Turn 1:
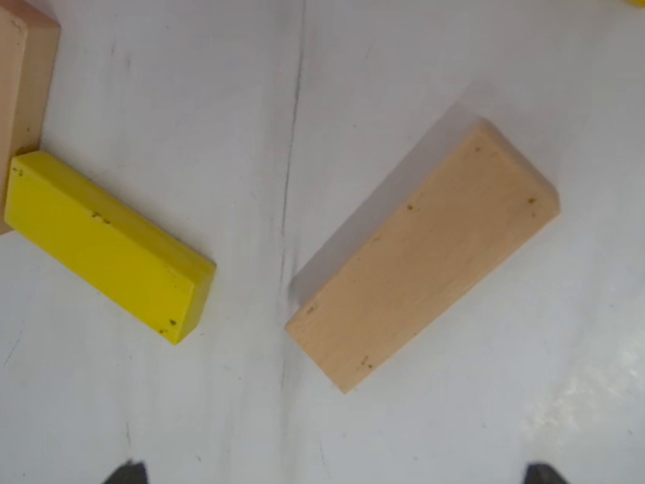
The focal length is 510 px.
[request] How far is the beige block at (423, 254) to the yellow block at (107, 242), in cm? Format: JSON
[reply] {"answer_cm": 12.0}
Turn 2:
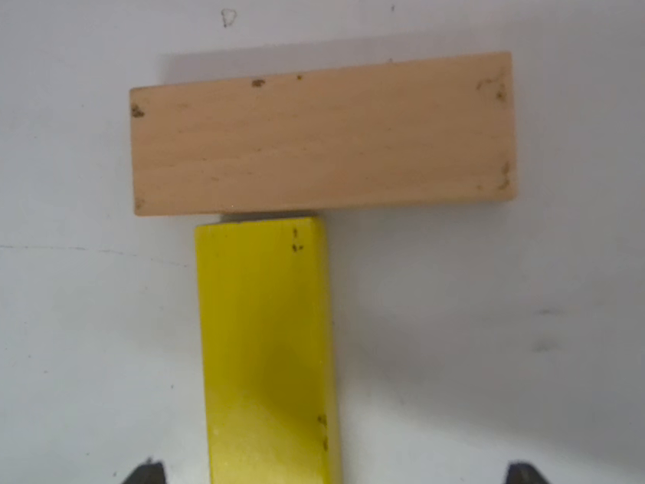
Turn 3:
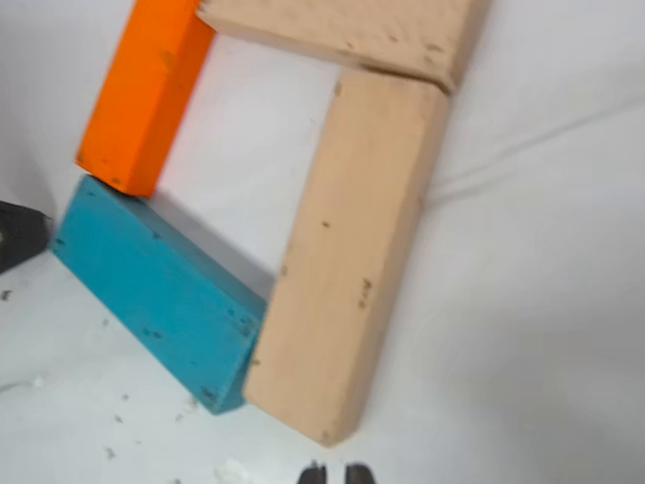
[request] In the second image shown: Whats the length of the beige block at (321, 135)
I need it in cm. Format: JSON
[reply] {"answer_cm": 8.8}
